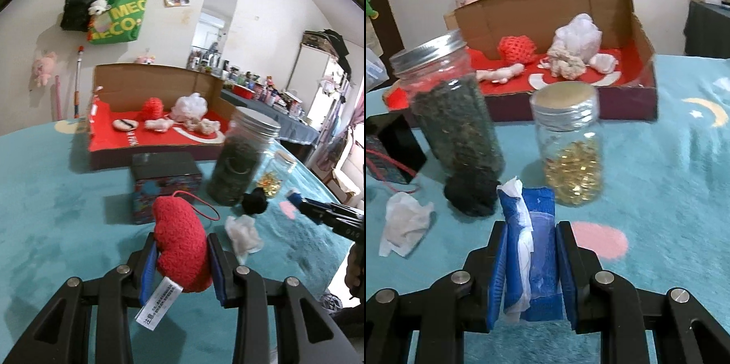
The spot at pixel (445, 50) appears at a camera distance of 0.135 m.
The blue tissue pack at pixel (532, 255) appears at a camera distance of 0.111 m.
The spot at pixel (640, 253) appears at a camera distance of 0.143 m.
The spot at pixel (475, 199) appears at a camera distance of 0.172 m.
The spot at pixel (492, 53) appears at a camera distance of 0.470 m.
